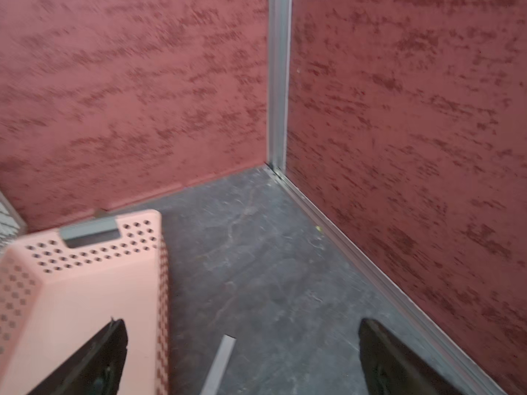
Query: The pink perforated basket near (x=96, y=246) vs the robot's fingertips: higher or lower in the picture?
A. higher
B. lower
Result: A
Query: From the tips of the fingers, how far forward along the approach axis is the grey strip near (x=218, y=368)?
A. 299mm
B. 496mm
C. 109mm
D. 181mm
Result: C
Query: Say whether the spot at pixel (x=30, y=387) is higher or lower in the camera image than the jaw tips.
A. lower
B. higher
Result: A
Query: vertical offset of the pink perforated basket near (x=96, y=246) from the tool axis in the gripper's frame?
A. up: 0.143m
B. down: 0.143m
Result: B
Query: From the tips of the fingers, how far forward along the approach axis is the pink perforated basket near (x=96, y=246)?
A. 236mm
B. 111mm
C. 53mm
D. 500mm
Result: A
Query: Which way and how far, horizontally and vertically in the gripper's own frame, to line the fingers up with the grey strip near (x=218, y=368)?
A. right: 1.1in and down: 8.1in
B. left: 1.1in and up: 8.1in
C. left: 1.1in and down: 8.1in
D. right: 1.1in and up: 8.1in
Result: C
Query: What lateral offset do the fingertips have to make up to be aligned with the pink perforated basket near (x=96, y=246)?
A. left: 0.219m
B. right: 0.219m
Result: A
